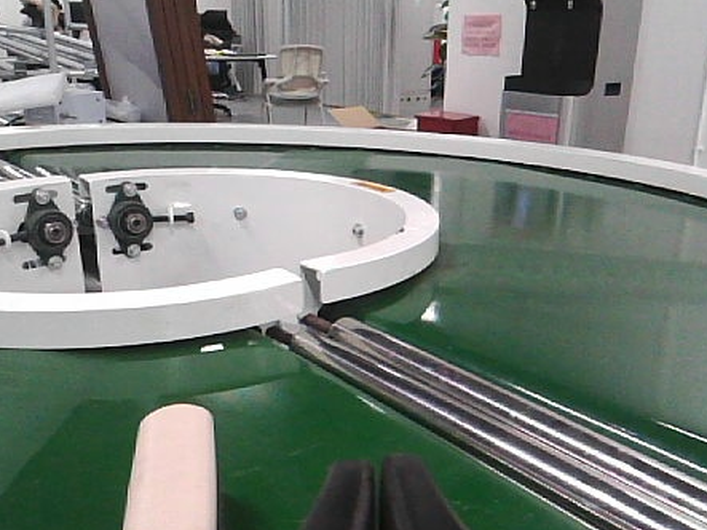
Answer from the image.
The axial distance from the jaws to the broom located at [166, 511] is 0.17 meters.
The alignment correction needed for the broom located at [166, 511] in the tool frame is 0.08 meters to the left and 0.12 meters down.
